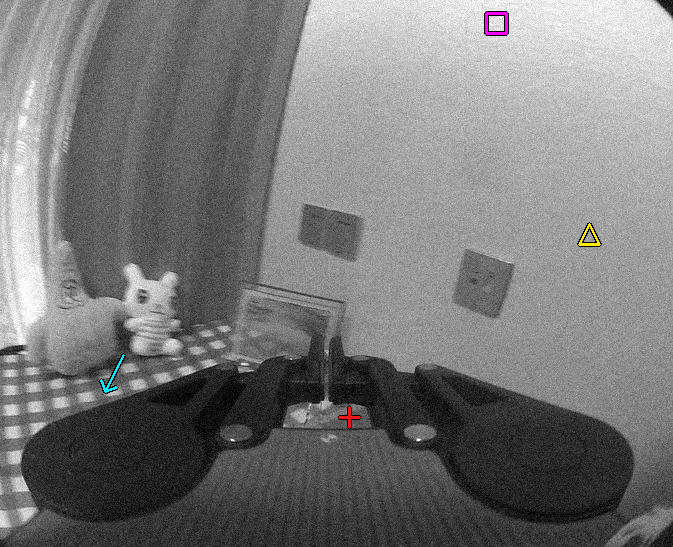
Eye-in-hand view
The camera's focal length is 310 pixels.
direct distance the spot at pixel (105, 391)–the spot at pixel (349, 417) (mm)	426
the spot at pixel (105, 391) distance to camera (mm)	419
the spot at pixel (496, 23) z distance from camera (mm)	365
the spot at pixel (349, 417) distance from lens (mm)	407
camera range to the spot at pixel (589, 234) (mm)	327
